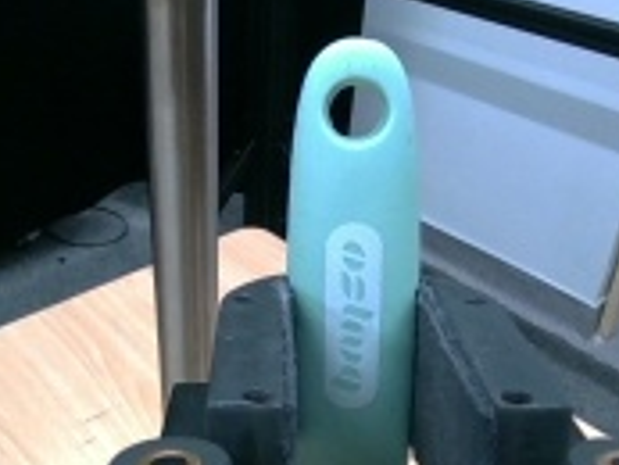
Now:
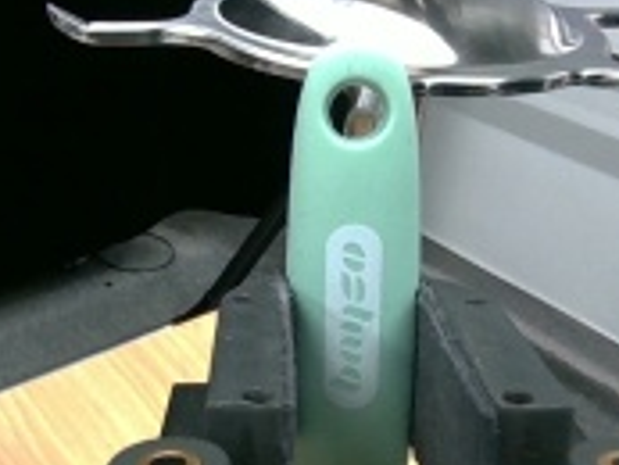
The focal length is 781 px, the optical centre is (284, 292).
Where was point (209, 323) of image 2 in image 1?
[143, 281]
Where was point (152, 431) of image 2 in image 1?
[83, 382]
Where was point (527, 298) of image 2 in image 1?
[478, 254]
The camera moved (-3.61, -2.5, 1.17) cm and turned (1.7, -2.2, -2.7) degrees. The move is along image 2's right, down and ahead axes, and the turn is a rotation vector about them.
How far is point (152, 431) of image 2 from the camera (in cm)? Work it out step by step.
Same point in image 1: (83, 382)
Lens distortion: small
Corrected for the turn = (83, 382) rotated by (-1.7, 2.2, 2.7) degrees = (109, 396)
Parallax in x = 109 - 152 = -43 px
Pixels from centre = 109 - 284 = -175 px
Depth = (focal length * move right - pixels from centre * move ahead) / parallax = (781 * (-3.61) - (-175) * 1.17) / (-43) = (-2819.41 - (-204.75)) / (-43) = -2614.66 / (-43) = 60.8 cm
